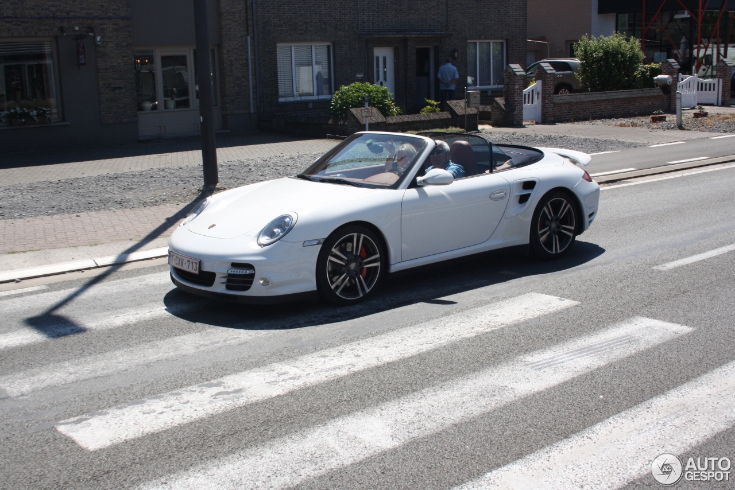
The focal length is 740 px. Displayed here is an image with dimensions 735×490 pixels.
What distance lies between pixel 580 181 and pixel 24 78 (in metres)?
16.8

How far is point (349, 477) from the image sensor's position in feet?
11.7

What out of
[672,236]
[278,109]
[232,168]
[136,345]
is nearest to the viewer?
[136,345]

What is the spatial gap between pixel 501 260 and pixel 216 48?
1713 centimetres

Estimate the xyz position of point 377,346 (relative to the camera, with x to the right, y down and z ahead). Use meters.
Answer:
(0.07, 0.73, 5.33)

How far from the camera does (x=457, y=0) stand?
2809 cm

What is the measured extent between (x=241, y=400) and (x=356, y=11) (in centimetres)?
2259

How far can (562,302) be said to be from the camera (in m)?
6.31

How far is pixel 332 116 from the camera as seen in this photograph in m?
21.4

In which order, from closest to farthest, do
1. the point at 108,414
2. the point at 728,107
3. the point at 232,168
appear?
the point at 108,414 → the point at 232,168 → the point at 728,107

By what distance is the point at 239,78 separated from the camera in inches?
906

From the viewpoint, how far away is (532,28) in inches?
1582

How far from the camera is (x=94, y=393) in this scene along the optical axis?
4.61 m

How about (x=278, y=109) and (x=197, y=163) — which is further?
(x=278, y=109)

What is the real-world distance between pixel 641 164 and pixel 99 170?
11.2 meters

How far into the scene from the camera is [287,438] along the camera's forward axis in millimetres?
3965

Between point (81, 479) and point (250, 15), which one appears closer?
point (81, 479)

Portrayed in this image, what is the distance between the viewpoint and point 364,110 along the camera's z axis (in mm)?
18359

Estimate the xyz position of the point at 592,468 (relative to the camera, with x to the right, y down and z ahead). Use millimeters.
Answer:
(1095, 1087, 3619)

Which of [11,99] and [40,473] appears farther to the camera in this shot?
[11,99]

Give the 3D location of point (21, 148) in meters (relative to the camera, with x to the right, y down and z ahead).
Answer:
(-9.06, -2.52, 19.50)

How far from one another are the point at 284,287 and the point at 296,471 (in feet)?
7.83

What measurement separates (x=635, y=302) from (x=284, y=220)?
9.85 feet
